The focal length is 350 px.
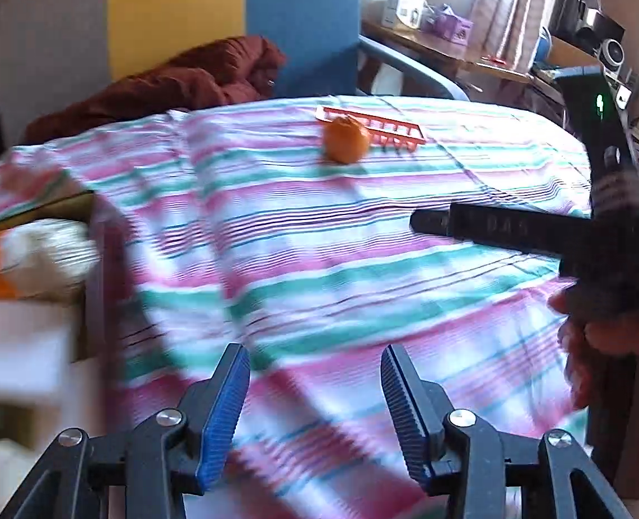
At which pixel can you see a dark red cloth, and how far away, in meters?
(188, 85), 0.526 meters

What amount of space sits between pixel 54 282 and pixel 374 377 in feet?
0.634

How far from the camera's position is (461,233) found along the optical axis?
0.145m

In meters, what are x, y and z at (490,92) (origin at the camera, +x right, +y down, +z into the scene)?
(0.705, -0.686, 1.173)

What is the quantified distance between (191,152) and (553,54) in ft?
7.614

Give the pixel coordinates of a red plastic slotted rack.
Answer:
[378,128]

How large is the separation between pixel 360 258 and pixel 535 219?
15.6cm

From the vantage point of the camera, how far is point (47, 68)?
59.2 centimetres

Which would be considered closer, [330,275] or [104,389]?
[104,389]

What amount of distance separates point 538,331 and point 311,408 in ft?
0.624

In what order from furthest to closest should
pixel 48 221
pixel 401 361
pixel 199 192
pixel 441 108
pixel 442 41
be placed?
1. pixel 442 41
2. pixel 441 108
3. pixel 199 192
4. pixel 48 221
5. pixel 401 361

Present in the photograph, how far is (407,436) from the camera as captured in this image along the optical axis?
8.2 cm

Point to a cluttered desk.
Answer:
(462, 48)

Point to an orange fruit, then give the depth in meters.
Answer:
[348, 139], 0.342 meters

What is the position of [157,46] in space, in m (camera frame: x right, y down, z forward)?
(-0.423, -0.561, 0.705)

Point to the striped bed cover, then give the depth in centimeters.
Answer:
[322, 233], 27.7 centimeters

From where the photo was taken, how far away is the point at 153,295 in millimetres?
197

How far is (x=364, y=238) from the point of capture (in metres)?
0.281

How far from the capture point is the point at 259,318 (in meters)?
0.212

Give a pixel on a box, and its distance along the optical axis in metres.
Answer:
(90, 211), 0.204 metres

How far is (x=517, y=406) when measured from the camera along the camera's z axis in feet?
0.611

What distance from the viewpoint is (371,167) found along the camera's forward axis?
36.8cm

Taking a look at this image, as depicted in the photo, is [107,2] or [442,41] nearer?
[107,2]
